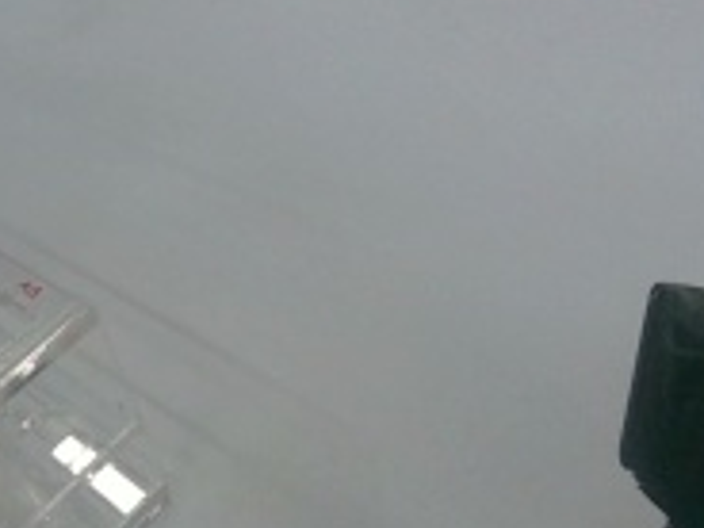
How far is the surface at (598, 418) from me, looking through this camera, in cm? That's 21.6 cm.
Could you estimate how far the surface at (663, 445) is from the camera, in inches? Somewhere near 3.6 in.
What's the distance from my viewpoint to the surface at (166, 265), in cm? 26.2 cm or so.
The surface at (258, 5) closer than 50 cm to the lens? Yes.
